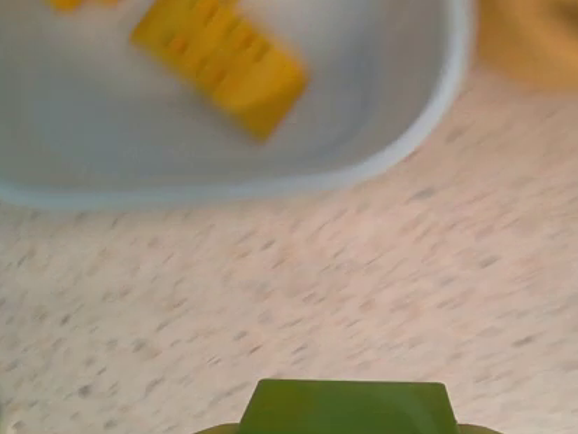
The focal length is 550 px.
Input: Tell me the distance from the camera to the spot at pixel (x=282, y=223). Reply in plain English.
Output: About 8.6 inches.
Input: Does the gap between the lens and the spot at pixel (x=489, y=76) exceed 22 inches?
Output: No.
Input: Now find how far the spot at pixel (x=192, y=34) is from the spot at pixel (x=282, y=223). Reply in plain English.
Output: About 3.0 inches, straight-line.
